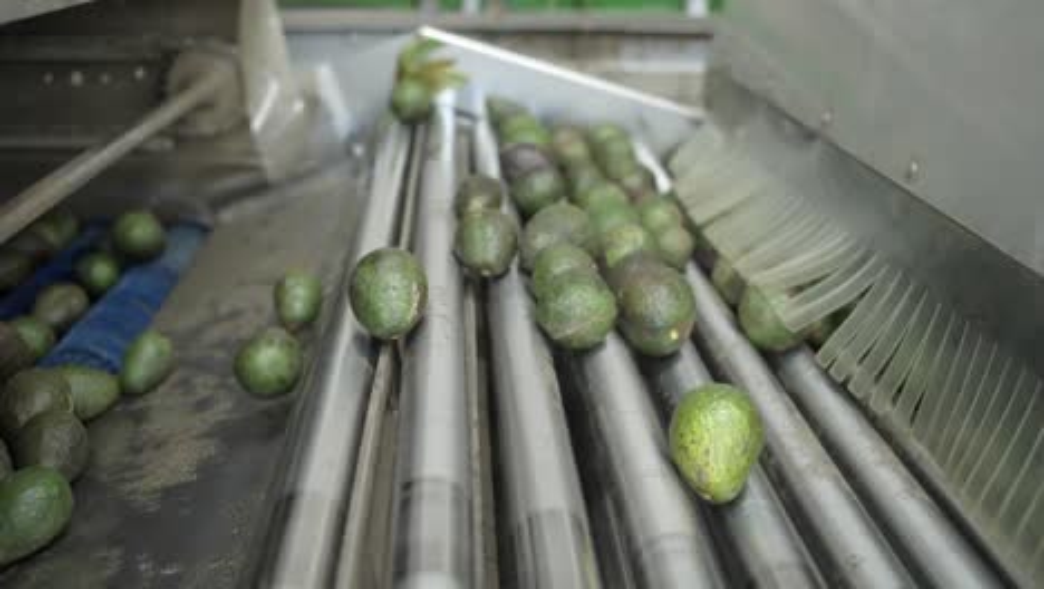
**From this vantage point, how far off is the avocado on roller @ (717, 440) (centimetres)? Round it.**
Approximately 79 cm

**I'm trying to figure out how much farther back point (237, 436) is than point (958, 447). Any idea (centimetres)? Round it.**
Approximately 23 cm

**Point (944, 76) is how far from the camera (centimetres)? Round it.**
Approximately 84 cm

